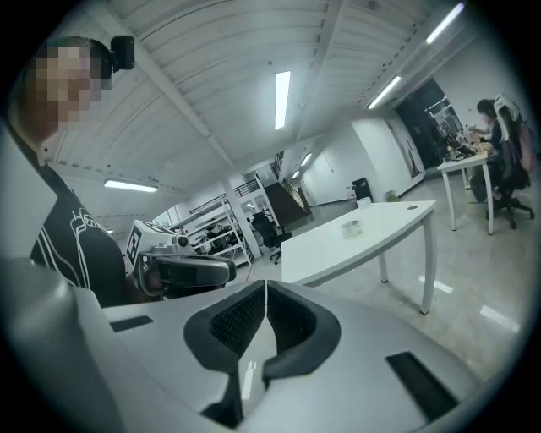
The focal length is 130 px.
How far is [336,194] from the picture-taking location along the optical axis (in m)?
4.33

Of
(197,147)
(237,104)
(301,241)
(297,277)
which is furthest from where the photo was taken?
(197,147)

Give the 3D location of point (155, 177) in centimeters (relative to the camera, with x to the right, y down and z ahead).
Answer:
(-237.3, -85.0, 205.0)

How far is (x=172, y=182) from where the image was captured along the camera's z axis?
101.08 inches

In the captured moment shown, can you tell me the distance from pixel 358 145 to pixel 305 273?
3359mm

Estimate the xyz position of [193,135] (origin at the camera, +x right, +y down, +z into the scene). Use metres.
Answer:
(-1.261, -1.350, 1.683)

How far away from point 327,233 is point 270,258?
2.29 metres

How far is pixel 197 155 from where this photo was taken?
2214 millimetres

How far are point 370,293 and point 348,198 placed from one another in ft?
10.81

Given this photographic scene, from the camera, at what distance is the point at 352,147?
2618 millimetres

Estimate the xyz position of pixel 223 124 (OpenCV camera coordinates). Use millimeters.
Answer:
(-783, -1573, 1791)

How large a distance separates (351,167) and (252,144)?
2.68m

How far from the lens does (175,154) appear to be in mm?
1841

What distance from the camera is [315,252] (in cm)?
53.0

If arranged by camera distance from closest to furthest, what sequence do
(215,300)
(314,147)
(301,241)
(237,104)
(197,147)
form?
(215,300)
(301,241)
(237,104)
(197,147)
(314,147)

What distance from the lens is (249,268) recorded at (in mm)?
2665

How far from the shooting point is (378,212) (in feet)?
1.86

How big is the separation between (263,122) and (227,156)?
1.07 metres

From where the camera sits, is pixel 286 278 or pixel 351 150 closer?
pixel 286 278

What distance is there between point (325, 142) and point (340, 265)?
4324 millimetres

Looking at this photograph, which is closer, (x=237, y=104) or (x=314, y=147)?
(x=237, y=104)

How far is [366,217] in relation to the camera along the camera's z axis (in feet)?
1.96

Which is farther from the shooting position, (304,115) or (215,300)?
(304,115)
